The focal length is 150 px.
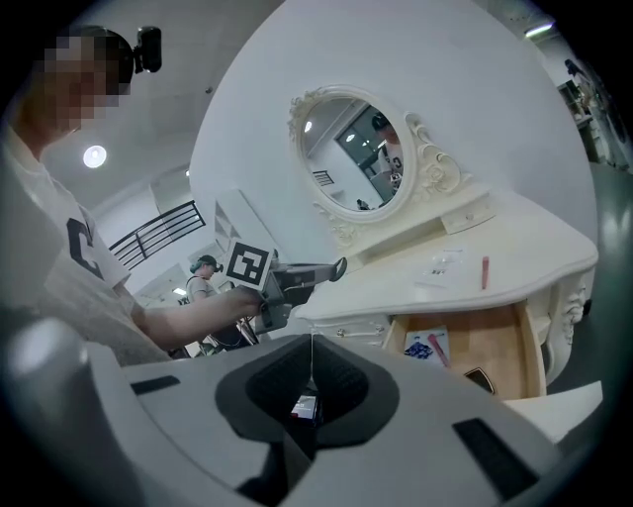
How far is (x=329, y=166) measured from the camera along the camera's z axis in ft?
2.24

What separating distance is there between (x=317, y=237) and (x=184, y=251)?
313.5 cm

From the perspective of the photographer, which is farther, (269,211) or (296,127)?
(269,211)

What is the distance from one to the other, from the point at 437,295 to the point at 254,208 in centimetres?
147.5

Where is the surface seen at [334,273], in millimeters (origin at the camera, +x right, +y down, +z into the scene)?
(39, 24, 274)

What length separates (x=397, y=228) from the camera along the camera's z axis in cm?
54.2

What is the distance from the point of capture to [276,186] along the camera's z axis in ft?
3.29

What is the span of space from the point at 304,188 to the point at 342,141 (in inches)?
14.00

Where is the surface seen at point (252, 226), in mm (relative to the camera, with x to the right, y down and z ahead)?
(-562, -319, 1311)

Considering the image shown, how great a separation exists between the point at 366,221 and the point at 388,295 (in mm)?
407

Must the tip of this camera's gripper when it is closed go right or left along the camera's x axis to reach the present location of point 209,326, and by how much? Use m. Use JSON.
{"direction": "left", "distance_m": 0.169}

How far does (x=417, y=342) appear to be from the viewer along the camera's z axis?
31.8 centimetres

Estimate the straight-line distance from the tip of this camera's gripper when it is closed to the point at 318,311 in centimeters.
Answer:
51.3

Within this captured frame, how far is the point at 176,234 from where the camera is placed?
2.60 m

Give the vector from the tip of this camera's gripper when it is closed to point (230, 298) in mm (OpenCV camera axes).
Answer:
(-134, 11, 126)

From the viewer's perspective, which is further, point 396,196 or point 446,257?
point 396,196

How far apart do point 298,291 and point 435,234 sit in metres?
0.55

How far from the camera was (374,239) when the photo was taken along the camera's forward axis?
0.64 meters

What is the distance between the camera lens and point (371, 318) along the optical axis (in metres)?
0.42

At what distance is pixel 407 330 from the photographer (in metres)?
0.38

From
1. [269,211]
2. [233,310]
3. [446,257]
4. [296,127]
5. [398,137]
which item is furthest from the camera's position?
[269,211]

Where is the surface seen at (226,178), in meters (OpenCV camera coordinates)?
(-0.969, -0.909, 1.402)

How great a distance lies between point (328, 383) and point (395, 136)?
2.384ft

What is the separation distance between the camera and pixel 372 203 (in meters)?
0.65

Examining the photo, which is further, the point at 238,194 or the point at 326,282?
the point at 238,194

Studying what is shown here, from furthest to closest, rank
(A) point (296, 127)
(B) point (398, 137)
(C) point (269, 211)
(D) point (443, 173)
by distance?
(C) point (269, 211) → (A) point (296, 127) → (B) point (398, 137) → (D) point (443, 173)

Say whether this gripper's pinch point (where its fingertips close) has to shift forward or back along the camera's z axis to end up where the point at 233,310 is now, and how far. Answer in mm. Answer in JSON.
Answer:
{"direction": "forward", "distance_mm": 125}
